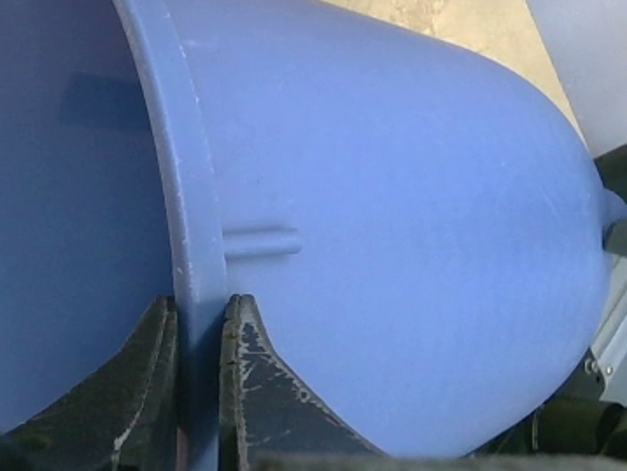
Q1. How much more distant from the viewpoint is point (426, 337) than point (328, 328)? Answer in a sentence.
A1. From the viewpoint, point (426, 337) is farther than point (328, 328) by approximately 0.029 m.

Q2. Is point (102, 63) set back farther from the camera than point (260, 147)?
A2. yes

Q3. what is distance of point (240, 296) to the camera
Tell me briefly.
A3. The z-distance from the camera to point (240, 296) is 0.140 m.

Q4. Distance of point (298, 408) from the lens? Answer in a sentence.
A4. The distance between the camera and point (298, 408) comes out to 0.087 m.

Q5. How far does the camera sit from point (573, 436)? Answer in a sentence.
A5. The distance between the camera and point (573, 436) comes out to 0.558 m.

Q6. Please estimate how far point (240, 296) lies from point (426, 337). Answer in a sentence.
A6. The real-world distance between point (240, 296) and point (426, 337) is approximately 0.076 m.

